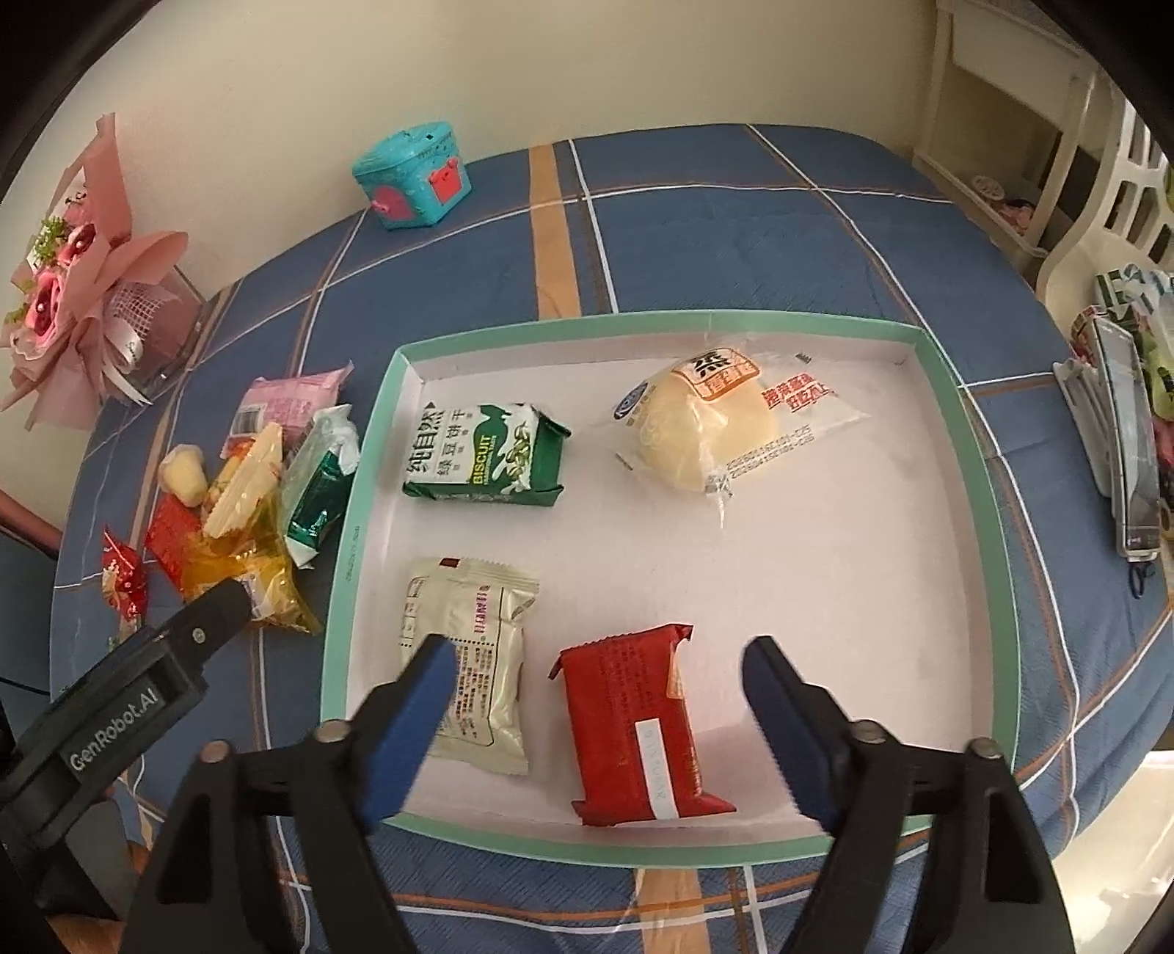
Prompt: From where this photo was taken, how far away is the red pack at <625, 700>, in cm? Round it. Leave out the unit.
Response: 15

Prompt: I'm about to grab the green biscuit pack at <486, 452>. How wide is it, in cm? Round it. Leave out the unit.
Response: 4

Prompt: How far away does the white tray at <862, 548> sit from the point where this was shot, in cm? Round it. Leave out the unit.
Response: 17

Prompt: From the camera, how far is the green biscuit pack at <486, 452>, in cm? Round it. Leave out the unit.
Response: 19

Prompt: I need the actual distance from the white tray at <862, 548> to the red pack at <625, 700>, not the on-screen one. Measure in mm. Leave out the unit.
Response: 122

